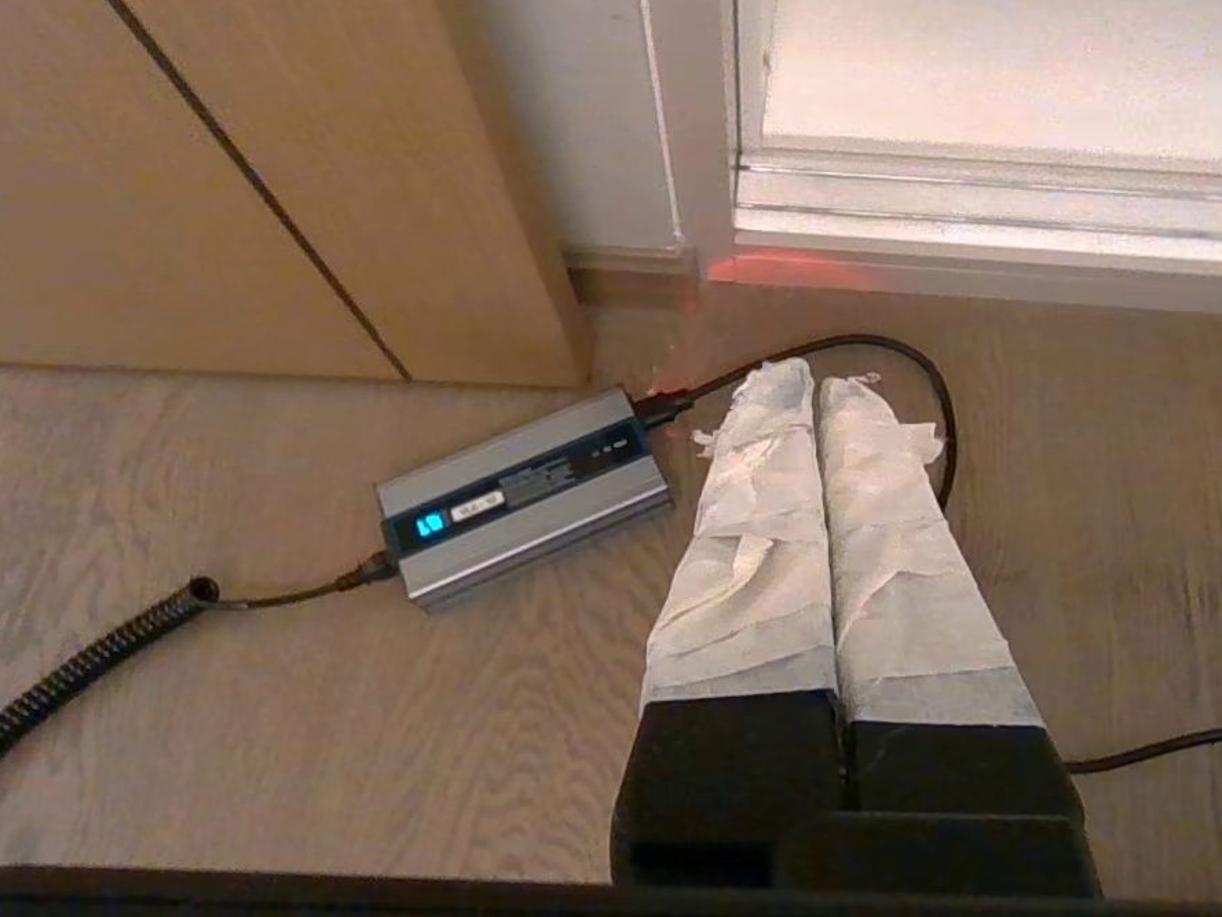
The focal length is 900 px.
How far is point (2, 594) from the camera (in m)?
0.780
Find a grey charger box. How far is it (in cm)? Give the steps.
Pixel: (524, 494)
Edge pixels: (387, 553), (648, 443)
Size in the image = sqrt((648 - 387)**2 + (553 - 443)**2) = 283 px
Real size ~ 23.0 cm
Distance = focal length * real size / size in the image = 900 * 23.0 / 283 = 73.1 cm
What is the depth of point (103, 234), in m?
0.638
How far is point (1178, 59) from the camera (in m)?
0.861
